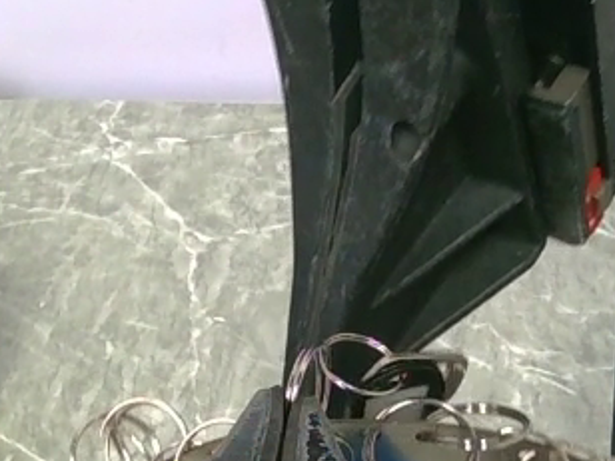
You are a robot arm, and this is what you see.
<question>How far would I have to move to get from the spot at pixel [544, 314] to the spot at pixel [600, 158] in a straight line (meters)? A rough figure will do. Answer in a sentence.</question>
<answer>distance from the spot at pixel [544, 314] to the spot at pixel [600, 158] is roughly 0.36 m</answer>
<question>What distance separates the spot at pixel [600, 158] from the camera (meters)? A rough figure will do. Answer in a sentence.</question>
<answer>The spot at pixel [600, 158] is at a depth of 0.19 m.</answer>
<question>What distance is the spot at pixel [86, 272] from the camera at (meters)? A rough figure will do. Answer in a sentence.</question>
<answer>From where the picture was taken, the spot at pixel [86, 272] is about 0.64 m away.</answer>
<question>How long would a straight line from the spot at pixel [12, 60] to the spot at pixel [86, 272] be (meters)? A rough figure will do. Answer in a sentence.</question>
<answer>From the spot at pixel [12, 60] to the spot at pixel [86, 272] it is 0.36 m.</answer>
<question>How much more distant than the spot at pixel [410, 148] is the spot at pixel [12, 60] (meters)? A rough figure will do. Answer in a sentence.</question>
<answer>Seen from the camera, the spot at pixel [12, 60] lies further off than the spot at pixel [410, 148] by about 0.72 m.</answer>
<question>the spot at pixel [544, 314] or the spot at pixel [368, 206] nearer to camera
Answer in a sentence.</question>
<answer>The nearer to the camera, of the spot at pixel [544, 314] and the spot at pixel [368, 206], is the spot at pixel [368, 206].</answer>
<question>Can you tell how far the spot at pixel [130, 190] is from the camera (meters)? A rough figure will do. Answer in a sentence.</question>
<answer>Relative to the camera, the spot at pixel [130, 190] sits at a depth of 0.71 m.</answer>
